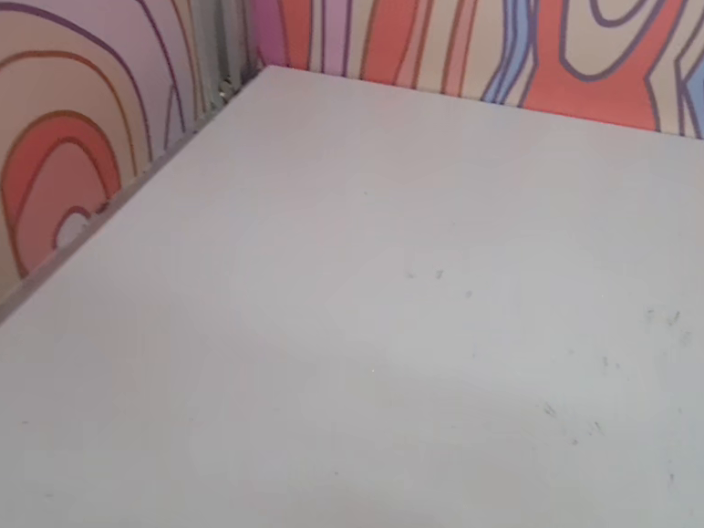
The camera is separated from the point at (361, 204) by 13.3 inches.
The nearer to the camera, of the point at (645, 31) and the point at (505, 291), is the point at (505, 291).
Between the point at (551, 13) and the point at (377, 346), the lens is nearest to the point at (377, 346).
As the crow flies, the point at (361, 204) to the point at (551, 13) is 8.1 inches.
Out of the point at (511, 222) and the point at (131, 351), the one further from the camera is the point at (511, 222).
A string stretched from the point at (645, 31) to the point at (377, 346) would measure 11.7 inches.
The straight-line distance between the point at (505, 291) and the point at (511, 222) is 2.2 inches.
